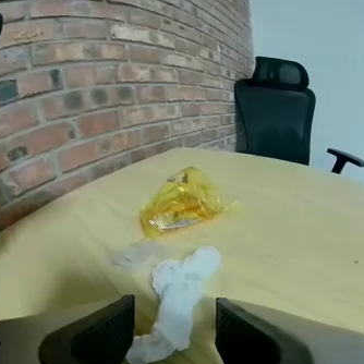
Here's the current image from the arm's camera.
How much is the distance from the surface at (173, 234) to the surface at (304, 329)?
14.1 cm.

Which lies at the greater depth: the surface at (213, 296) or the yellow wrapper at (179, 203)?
The yellow wrapper at (179, 203).

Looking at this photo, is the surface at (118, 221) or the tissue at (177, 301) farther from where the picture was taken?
The surface at (118, 221).

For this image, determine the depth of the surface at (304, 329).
4.0 cm.

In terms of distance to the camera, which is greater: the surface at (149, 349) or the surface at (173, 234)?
The surface at (173, 234).

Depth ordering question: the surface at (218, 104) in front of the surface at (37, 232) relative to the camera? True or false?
False.

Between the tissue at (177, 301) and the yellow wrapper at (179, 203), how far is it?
9.8 cm.

